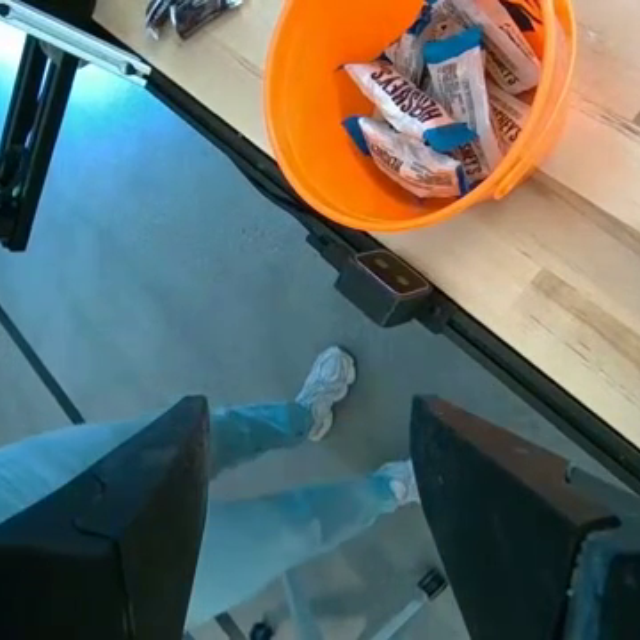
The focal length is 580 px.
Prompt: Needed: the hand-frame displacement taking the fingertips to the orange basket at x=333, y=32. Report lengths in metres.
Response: Right: 0.03m, up: 0.09m, forward: 0.26m

